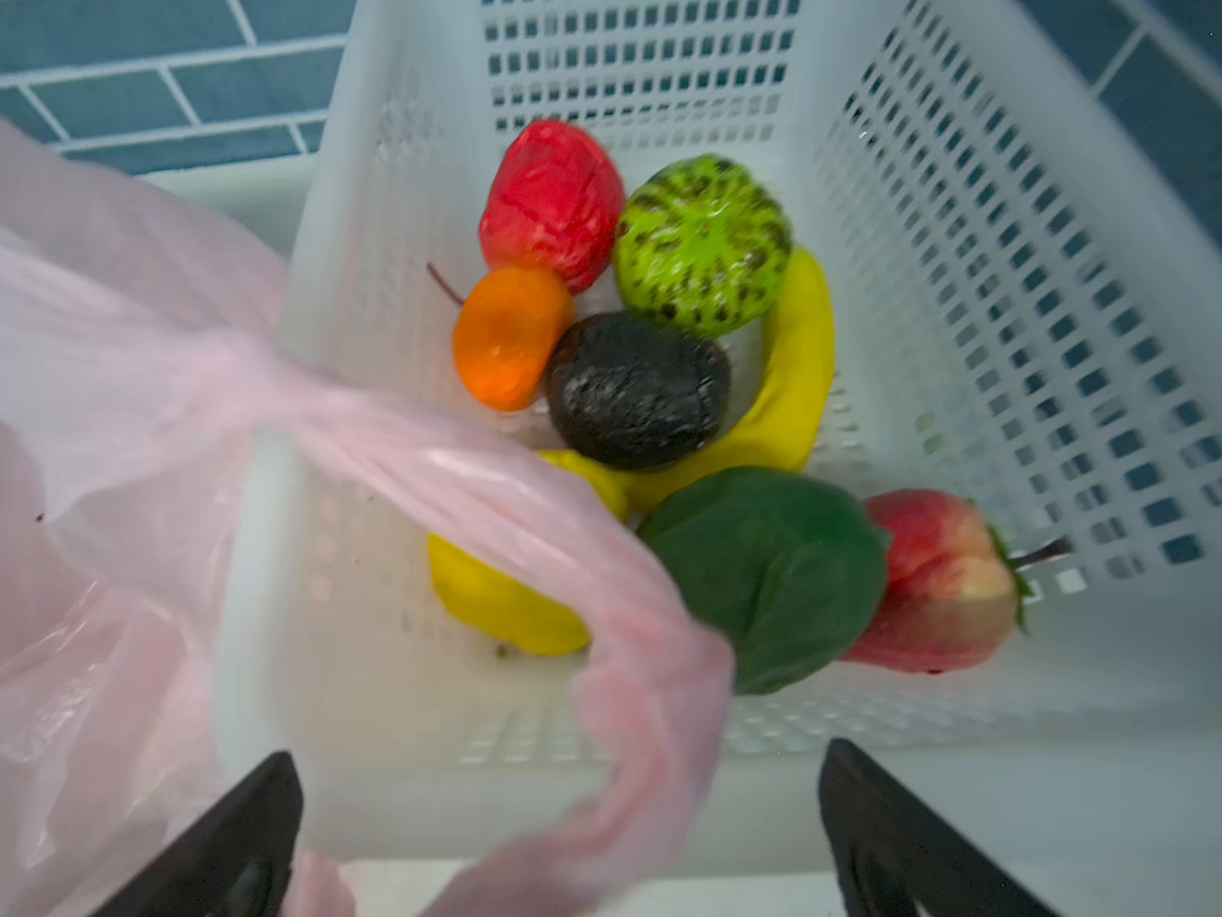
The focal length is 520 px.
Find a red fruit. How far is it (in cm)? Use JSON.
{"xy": [943, 622], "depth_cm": 16.9}
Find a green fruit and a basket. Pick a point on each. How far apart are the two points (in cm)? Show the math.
Green fruit: pixel (701, 251), depth ≈ 21.3 cm
Basket: pixel (1061, 370), depth ≈ 18.4 cm
Difference across the image ≈ 12.9 cm
Depth difference = 21.3 - 18.4 = 2.9 cm
Straight-line distance = √(difference across the image² + depth difference²) = √(12.9² + 2.9²) = 13.2 cm
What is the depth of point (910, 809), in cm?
7.4
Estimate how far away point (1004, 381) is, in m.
0.203
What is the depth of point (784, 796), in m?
0.119
